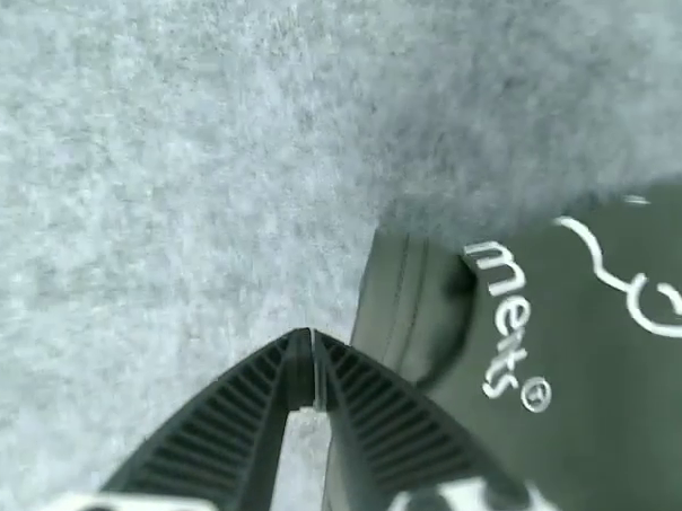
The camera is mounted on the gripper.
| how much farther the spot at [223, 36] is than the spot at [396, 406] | 2.9 in. |
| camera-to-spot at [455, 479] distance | 3.2 in. |
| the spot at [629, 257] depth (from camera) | 7.0 in. |
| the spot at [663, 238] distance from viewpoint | 7.0 in. |
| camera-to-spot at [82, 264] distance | 7.4 in. |
